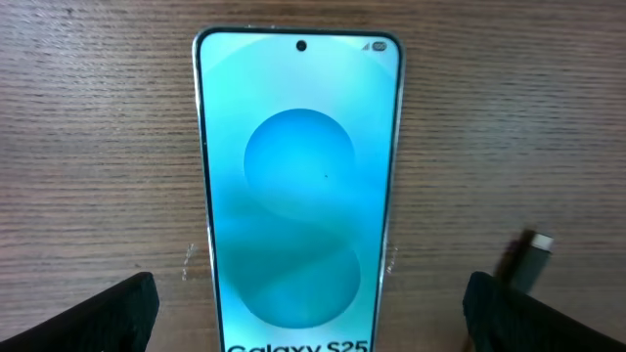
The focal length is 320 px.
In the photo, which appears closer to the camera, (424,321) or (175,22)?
(175,22)

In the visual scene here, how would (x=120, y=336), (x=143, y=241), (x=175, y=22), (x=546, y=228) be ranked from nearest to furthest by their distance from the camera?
1. (x=120, y=336)
2. (x=175, y=22)
3. (x=143, y=241)
4. (x=546, y=228)

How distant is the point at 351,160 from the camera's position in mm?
120

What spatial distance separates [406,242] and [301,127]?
0.07m

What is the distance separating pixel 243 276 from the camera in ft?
0.42

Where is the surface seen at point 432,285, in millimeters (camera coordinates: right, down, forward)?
(58, 53, 154)

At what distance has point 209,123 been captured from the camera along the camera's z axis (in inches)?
4.36

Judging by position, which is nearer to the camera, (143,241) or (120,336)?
(120,336)

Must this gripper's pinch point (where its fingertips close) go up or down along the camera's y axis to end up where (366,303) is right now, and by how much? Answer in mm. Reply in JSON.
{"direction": "down", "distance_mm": 23}

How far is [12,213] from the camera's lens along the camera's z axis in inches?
4.80

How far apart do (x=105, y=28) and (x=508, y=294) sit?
146mm

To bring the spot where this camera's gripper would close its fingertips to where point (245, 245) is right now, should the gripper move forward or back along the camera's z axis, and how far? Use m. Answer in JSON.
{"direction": "forward", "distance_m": 0.030}

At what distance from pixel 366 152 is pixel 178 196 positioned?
76mm

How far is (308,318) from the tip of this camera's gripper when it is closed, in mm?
51

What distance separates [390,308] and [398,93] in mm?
103

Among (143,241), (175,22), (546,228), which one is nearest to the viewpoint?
(175,22)

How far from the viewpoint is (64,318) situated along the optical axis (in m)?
0.07

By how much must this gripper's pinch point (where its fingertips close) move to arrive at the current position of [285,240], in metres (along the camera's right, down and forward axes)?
(-0.010, -0.009, 0.031)

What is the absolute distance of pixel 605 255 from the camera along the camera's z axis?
16.1cm

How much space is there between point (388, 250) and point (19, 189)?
0.499 ft

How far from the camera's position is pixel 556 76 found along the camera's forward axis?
13.0cm

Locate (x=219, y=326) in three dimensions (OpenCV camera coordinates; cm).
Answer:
(-4.1, 6.5, 13.7)

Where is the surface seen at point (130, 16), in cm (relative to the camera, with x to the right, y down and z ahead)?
(-6.3, -5.5, 10.7)

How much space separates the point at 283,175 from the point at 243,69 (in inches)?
1.55

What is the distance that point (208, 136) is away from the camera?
0.11 m

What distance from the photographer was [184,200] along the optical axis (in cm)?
12.8
